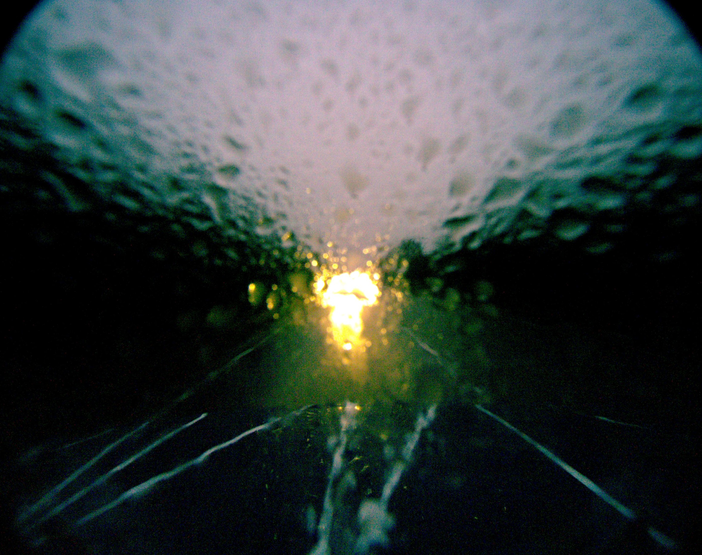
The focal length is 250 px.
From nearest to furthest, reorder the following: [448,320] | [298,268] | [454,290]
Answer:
[448,320] → [454,290] → [298,268]

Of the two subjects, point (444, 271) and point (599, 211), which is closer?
point (599, 211)

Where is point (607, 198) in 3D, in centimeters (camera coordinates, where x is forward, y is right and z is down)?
(1114, 1155, -368)

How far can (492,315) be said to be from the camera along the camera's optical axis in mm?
9886

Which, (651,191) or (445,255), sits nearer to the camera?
(651,191)

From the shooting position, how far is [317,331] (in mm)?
7886

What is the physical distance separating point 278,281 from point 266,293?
19.4 ft

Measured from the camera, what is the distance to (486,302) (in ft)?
48.8

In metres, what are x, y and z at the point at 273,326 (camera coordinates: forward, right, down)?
(9.08, -2.89, 1.72)

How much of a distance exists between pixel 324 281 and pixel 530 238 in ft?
145

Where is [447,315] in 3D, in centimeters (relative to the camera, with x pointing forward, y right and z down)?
(1048, 406, 148)

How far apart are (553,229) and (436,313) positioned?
837 cm

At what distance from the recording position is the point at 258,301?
20540mm

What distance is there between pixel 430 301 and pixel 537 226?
8.56m

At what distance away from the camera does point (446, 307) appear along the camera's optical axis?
1298 centimetres

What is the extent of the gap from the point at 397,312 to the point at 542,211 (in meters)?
12.3

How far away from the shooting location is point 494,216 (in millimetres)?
17477

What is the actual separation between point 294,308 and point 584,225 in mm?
14323

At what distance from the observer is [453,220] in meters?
26.9

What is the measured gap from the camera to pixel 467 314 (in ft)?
34.0

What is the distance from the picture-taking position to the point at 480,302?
49.6 ft

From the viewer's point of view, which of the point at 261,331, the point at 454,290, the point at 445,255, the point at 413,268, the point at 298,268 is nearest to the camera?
the point at 261,331

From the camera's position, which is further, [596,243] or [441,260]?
[441,260]
